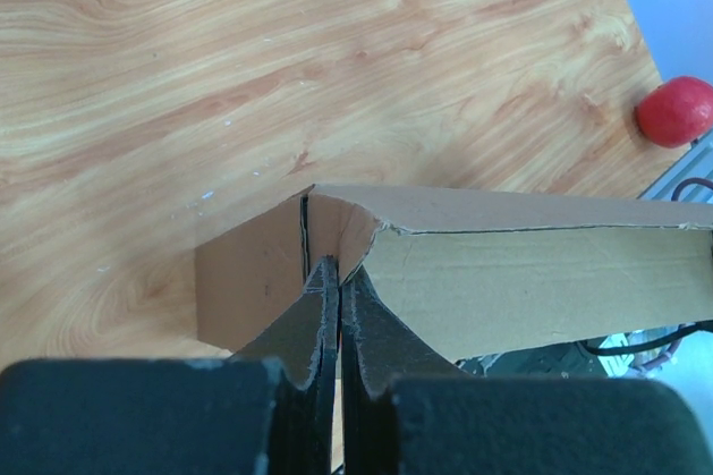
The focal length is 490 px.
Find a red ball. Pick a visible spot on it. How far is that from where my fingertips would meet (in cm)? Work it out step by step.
Where the fingertips would meet: pixel (339, 268), depth ≈ 14.9 cm
Red ball: pixel (680, 110), depth ≈ 52.6 cm
Ahead = object depth - fingertip depth = 52.6 - 14.9 = 37.7 cm
Right of the fingertips ≈ 36.7 cm
Down from the fingertips ≈ -12.6 cm
Distance = √(ahead² + right² + down²) = √(37.7² + 36.7² + (-12.6)²) = 54.1 cm
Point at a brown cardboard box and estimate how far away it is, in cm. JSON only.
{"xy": [507, 271], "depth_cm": 20.8}
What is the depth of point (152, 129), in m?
0.32
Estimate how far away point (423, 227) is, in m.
0.13
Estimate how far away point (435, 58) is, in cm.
44.4
